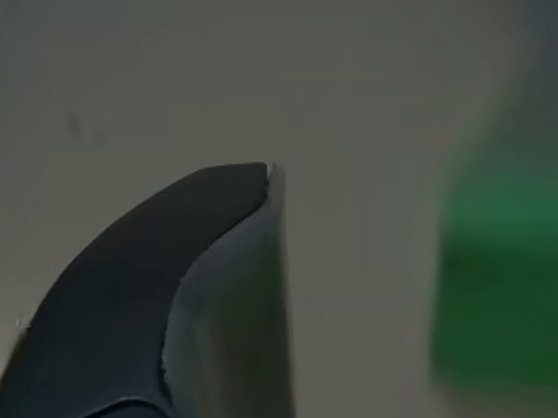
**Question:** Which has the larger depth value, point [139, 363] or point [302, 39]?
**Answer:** point [302, 39]

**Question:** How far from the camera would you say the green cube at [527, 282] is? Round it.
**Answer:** 20 cm

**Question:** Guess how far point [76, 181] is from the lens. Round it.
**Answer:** 21 cm

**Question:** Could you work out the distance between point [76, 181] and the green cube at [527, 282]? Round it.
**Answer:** 13 cm

